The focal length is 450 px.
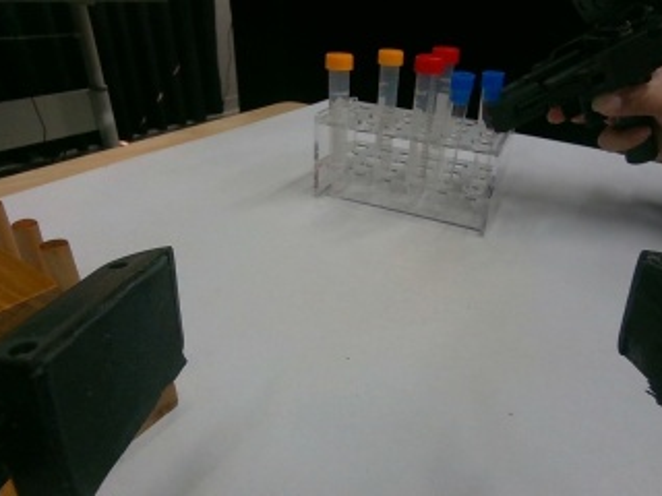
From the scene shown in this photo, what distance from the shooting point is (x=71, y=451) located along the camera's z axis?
0.057 m

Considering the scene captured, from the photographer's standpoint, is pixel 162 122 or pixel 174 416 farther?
pixel 162 122

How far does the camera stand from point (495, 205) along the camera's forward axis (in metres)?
0.388

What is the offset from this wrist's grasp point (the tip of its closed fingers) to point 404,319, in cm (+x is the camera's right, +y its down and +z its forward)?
(2.8, 3.5, 15.3)

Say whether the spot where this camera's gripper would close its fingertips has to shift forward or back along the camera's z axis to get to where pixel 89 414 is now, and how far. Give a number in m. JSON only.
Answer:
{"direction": "back", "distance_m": 0.053}

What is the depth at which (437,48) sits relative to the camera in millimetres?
363

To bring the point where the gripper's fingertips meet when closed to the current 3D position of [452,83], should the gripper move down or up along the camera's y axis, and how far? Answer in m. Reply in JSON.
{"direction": "up", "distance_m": 0.126}

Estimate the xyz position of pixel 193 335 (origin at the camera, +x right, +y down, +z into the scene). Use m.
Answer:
(-0.075, 0.048, 0.251)

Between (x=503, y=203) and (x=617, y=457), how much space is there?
25.8 centimetres

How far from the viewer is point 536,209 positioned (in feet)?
1.299

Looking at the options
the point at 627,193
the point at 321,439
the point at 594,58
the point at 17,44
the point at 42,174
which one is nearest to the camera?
the point at 321,439

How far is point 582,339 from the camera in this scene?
0.251m

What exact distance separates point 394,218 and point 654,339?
0.302m

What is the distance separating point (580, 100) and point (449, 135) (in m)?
0.097

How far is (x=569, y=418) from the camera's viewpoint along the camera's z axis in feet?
0.673

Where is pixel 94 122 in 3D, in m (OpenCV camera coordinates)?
(-0.893, -0.474, 1.748)

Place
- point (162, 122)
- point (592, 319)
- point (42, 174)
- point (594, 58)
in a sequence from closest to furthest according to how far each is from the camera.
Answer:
point (592, 319) < point (594, 58) < point (42, 174) < point (162, 122)

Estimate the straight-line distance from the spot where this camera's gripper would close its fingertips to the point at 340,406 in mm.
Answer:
119

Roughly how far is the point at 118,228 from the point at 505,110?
308mm

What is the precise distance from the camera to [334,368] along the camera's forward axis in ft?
0.759

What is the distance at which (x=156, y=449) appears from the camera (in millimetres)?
191

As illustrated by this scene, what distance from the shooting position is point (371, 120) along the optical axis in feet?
1.259

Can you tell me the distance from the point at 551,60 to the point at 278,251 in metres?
0.268

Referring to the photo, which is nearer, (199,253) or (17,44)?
(199,253)

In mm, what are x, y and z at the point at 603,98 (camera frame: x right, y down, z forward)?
(201, -111, 319)

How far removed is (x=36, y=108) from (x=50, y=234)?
59.75 inches

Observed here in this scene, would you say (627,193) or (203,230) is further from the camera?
(627,193)
